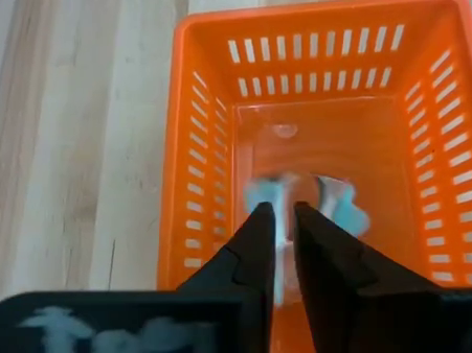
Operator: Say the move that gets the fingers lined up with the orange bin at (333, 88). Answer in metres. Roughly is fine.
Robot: 0.03 metres right; 0.03 metres up.
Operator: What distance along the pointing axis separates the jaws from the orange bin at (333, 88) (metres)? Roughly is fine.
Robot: ~0.08 metres.
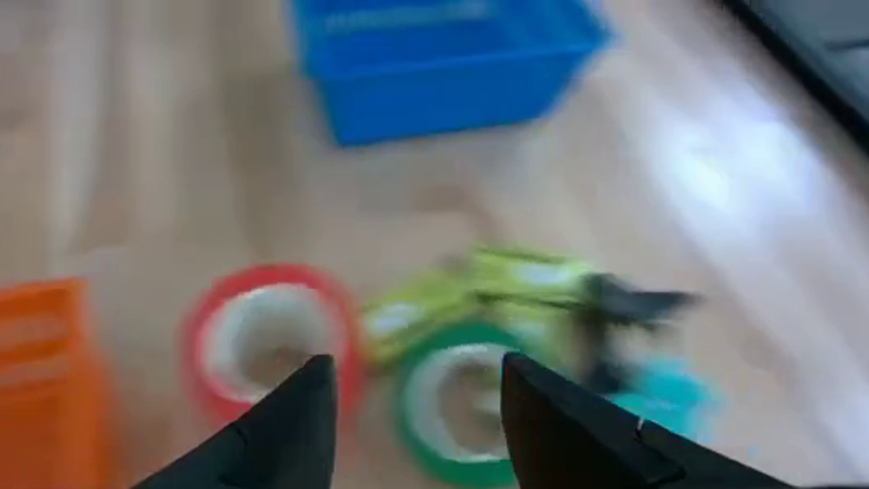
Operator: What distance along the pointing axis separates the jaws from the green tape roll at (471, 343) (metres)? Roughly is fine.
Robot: ~0.11 metres.
